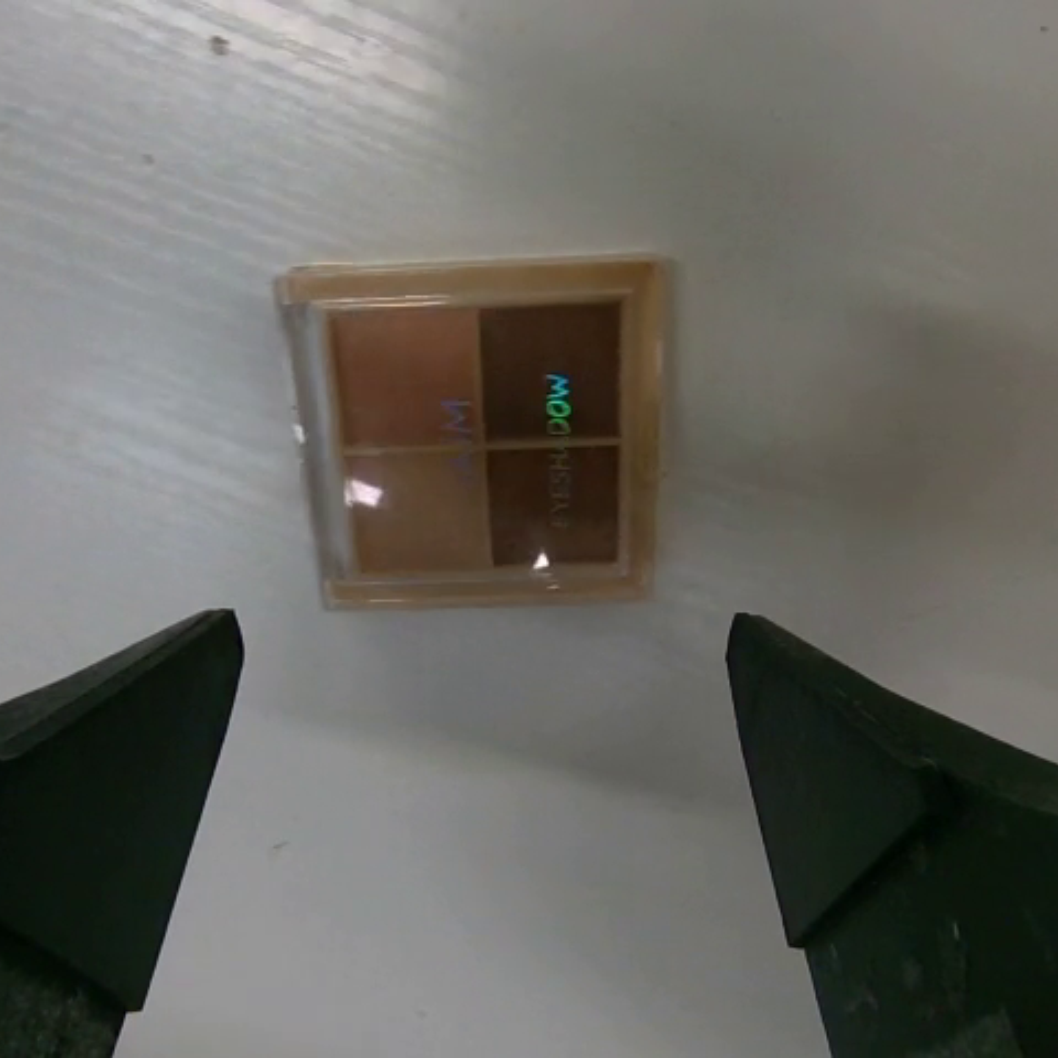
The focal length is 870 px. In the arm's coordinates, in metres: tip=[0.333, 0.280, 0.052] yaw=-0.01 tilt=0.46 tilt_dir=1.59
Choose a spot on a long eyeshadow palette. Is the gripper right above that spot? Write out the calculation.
Long eyeshadow palette: pixel (481, 397)
Spot straight below the gripper: (488, 553)
Error right in the image ≈ -0.001 m
Error up in the image ≈ 0.034 m
Image right, in the arm's axes = (cos(yaw), sin(yaw)) = (cos(-0.01), sin(-0.01)) = (1.000, -0.010)
Image up, in the arm's axes = (-sin(yaw), cos(yaw)) = (0.010, 1.000)
Move = error right * image right + error up * image up = -0.001 * (1.000, -0.010) + 0.034 * (0.010, 1.000) = (-0.001, 0.034) m
Goal = tip + move = (0.333, 0.280) + (-0.001, 0.034) = (0.332, 0.314) m
Length of the move = sqrt((-0.001)^2 + 0.034^2) = 0.034 m
Lined up (within 0.02 m)? 0.034 >= 0.02, so no
